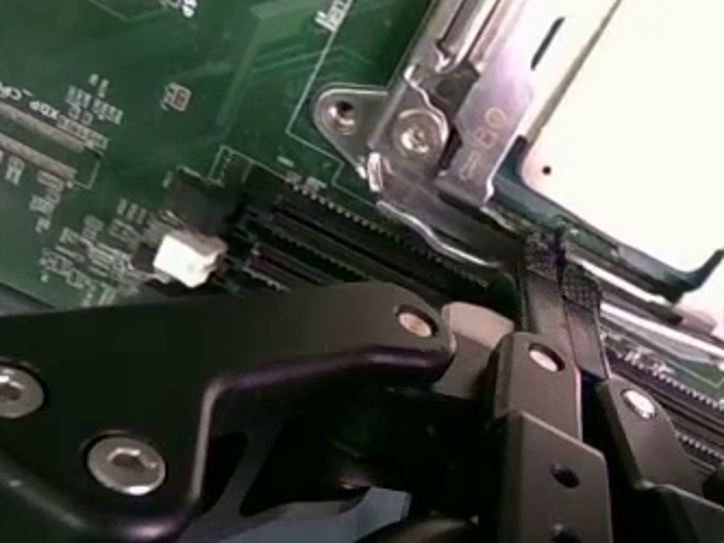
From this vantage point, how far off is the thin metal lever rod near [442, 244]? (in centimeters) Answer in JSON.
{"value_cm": 15.6}
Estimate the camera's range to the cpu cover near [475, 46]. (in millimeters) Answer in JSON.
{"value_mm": 136}
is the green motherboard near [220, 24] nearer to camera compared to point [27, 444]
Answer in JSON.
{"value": false}
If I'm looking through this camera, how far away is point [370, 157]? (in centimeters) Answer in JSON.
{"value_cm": 14.8}
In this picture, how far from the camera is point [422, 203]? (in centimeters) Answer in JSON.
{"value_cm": 15.3}
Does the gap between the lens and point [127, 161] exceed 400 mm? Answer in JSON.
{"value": false}
